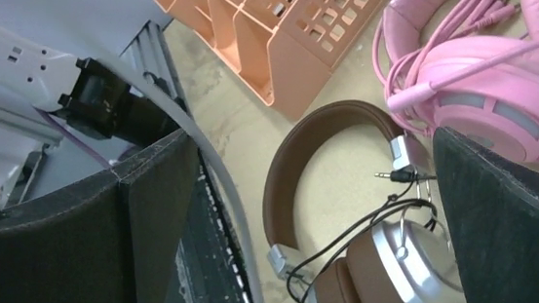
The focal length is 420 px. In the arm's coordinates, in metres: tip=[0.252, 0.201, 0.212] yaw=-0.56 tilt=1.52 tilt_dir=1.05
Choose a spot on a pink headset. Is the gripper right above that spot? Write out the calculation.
Pink headset: pixel (519, 93)
Going straight down, the gripper lands at: (499, 251)
Error right in the image ~ 0.054 m
Error up in the image ~ 0.053 m
Image right, in the arm's axes = (cos(yaw), sin(yaw)) = (cos(-0.56), sin(-0.56)) = (0.847, -0.531)
Image up, in the arm's axes = (-sin(yaw), cos(yaw)) = (0.531, 0.847)
Move = error right * image right + error up * image up = 0.054 * (0.847, -0.531) + 0.053 * (0.531, 0.847) = (0.074, 0.016) m
Goal = tip + move = (0.252, 0.201) + (0.074, 0.016) = (0.326, 0.217) m
Length of the move = sqrt(0.074**2 + 0.016**2) = 0.076 m
Lined up (within 0.02 m)? 0.076 >= 0.02, so no
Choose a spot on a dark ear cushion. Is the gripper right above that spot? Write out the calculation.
Dark ear cushion: pixel (337, 300)
Going straight down, the gripper lands at: (499, 251)
Error right in the image ~ -0.082 m
Error up in the image ~ -0.031 m
Image right, in the arm's axes = (cos(yaw), sin(yaw)) = (cos(-0.56), sin(-0.56)) = (0.847, -0.531)
Image up, in the arm's axes = (-sin(yaw), cos(yaw)) = (0.531, 0.847)
Move = error right * image right + error up * image up = -0.082 * (0.847, -0.531) + (-0.031) * (0.531, 0.847) = (-0.086, 0.017) m
Goal = tip + move = (0.252, 0.201) + (-0.086, 0.017) = (0.166, 0.218) m
Length of the move = sqrt((-0.086)**2 + 0.017**2) = 0.088 m
Lined up (within 0.02 m)? 0.088 >= 0.02, so no
